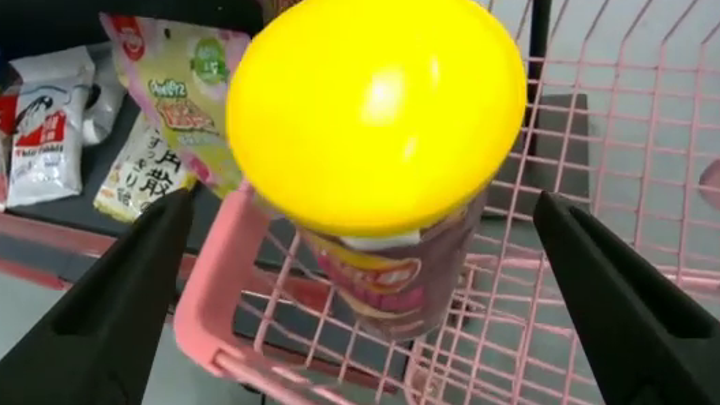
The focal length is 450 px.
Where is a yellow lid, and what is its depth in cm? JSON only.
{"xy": [375, 108], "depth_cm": 8.6}
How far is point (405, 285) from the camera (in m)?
0.139
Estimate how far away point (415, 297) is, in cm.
15.5
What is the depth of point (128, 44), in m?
0.369
